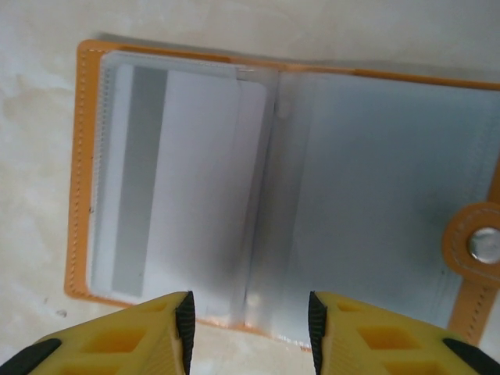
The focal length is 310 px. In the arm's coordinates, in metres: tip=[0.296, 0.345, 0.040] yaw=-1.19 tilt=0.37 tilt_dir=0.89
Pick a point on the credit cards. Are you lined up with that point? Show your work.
Credit cards: at (176, 187)
Where the gripper would land: (261, 281)
Gap right in the image ~ -0.031 m
Gap up in the image ~ 0.034 m
Image right, in the arm's axes = (cos(yaw), sin(yaw)) = (cos(-1.19), sin(-1.19)) = (0.372, -0.928)
Image up, in the arm's axes = (-sin(yaw), cos(yaw)) = (0.928, 0.372)
Move = gap right * image right + gap up * image up = -0.031 * (0.372, -0.928) + 0.034 * (0.928, 0.372) = (0.020, 0.041) m
Target = tip + move = (0.296, 0.345) + (0.020, 0.041) = (0.316, 0.386) m
Distance to move = sqrt(0.020**2 + 0.041**2) = 0.046 m
Lined up (within 0.02 m)? 0.046 >= 0.02, so no
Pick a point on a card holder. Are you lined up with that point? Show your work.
Card holder: at (281, 180)
Where the gripper would land: (261, 281)
Gap right in the image ~ 0.007 m
Gap up in the image ~ 0.037 m
Image right, in the arm's axes = (cos(yaw), sin(yaw)) = (cos(-1.19), sin(-1.19)) = (0.372, -0.928)
Image up, in the arm's axes = (-sin(yaw), cos(yaw)) = (0.928, 0.372)
Move = gap right * image right + gap up * image up = 0.007 * (0.372, -0.928) + 0.037 * (0.928, 0.372) = (0.037, 0.007) m
Target = tip + move = (0.296, 0.345) + (0.037, 0.007) = (0.333, 0.352) m
Distance to move = sqrt(0.037**2 + 0.007**2) = 0.038 m
Lined up (within 0.02 m)? 0.038 >= 0.02, so no
